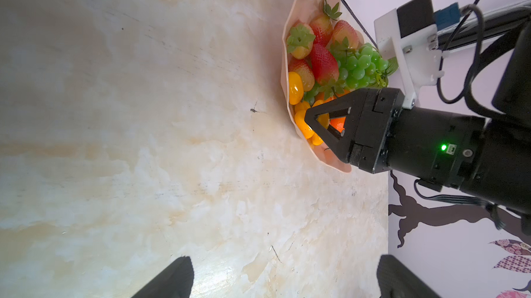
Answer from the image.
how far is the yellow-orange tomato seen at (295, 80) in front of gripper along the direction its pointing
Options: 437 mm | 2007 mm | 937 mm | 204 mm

204 mm

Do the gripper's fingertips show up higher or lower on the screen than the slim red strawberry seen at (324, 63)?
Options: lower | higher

lower

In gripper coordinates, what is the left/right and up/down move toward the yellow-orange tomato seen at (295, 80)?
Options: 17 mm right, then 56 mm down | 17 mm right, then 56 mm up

17 mm right, then 56 mm up

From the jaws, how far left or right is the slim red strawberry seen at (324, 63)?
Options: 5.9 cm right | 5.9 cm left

5.9 cm right

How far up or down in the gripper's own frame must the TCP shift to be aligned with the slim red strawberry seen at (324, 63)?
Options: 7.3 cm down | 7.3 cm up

7.3 cm up

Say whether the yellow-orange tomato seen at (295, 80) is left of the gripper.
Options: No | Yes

No

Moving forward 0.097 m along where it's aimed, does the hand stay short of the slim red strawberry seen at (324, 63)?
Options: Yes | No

Yes

